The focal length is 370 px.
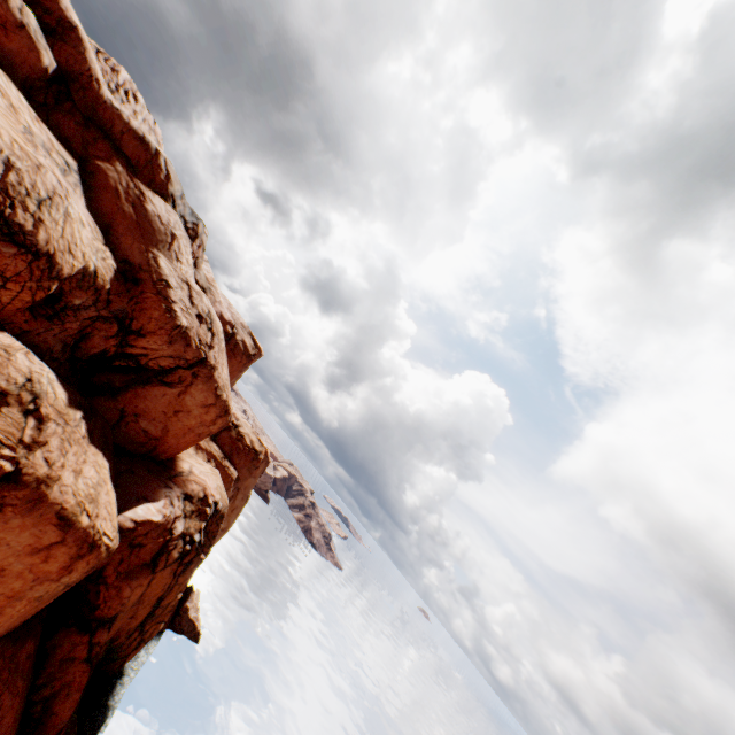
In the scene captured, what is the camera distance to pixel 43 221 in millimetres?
16891

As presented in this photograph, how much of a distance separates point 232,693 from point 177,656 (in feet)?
29.7

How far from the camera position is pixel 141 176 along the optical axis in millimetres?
28391

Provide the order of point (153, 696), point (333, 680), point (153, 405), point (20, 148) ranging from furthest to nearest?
point (333, 680) > point (153, 696) > point (153, 405) > point (20, 148)

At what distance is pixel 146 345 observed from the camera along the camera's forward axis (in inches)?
1043

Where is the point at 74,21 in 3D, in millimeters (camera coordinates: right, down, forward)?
(-18601, -21950, 23297)

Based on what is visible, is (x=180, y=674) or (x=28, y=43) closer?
(x=28, y=43)

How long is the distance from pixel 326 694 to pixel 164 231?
76044mm

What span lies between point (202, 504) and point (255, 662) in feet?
116

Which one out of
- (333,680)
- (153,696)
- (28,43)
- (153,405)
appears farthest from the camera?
(333,680)

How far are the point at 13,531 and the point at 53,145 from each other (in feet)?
69.6

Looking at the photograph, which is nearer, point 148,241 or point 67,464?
point 67,464

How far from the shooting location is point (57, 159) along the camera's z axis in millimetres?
21609

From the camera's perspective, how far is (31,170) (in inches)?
649

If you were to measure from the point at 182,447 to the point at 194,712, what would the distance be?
1077 inches

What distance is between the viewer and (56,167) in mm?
21172

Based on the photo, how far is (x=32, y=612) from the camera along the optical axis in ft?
66.0

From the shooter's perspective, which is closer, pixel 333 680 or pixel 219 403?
pixel 219 403

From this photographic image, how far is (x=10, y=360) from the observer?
17484mm

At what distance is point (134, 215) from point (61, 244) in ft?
31.3

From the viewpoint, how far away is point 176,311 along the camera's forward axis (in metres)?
27.6

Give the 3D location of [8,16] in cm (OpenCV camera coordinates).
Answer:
(-1904, -1862, 1950)

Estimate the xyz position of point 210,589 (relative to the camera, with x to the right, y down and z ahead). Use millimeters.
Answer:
(-23781, 33711, 55750)
